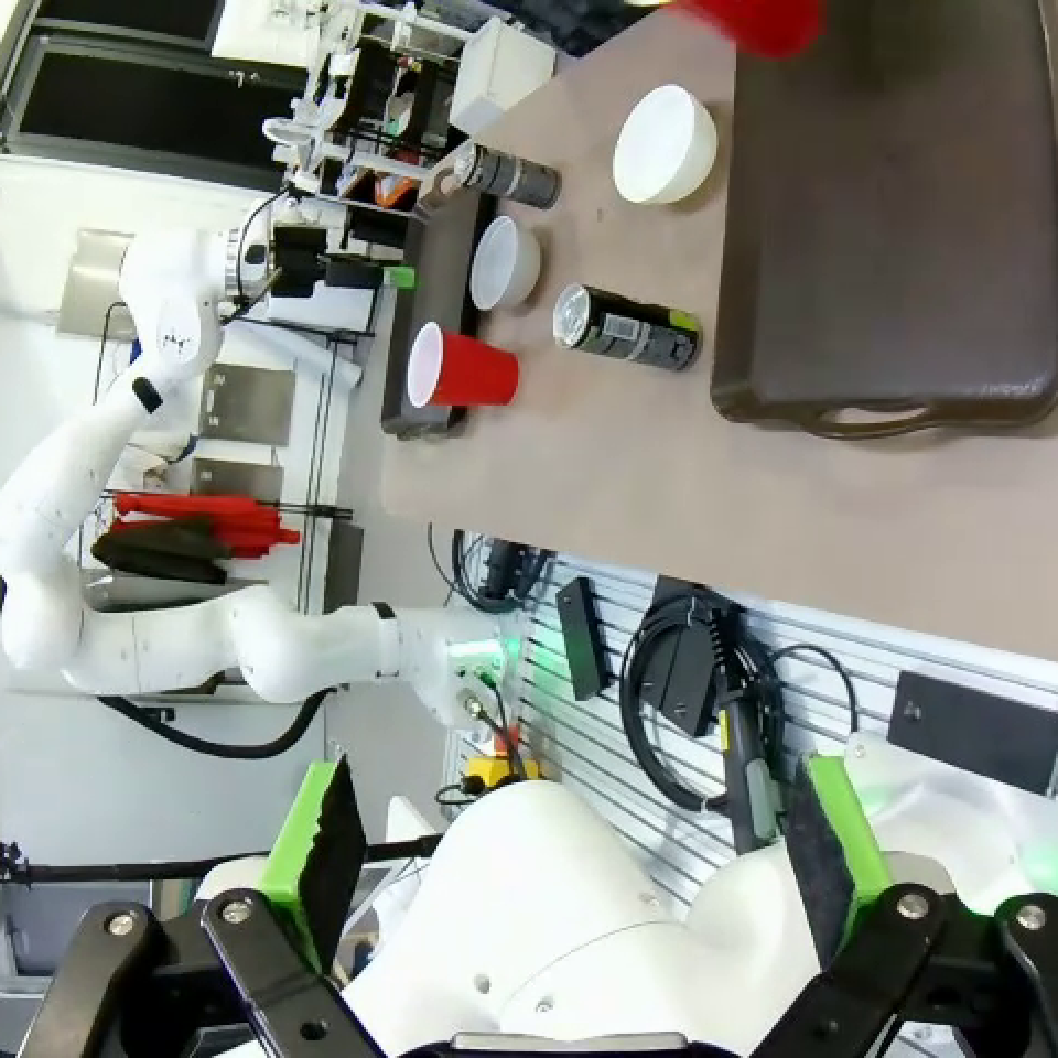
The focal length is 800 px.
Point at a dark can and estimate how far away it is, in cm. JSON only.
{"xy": [594, 320], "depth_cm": 58.7}
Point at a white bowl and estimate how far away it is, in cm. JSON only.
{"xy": [668, 142], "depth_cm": 61.4}
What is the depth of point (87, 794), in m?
3.95
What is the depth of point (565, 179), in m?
0.86
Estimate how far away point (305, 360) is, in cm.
434.7
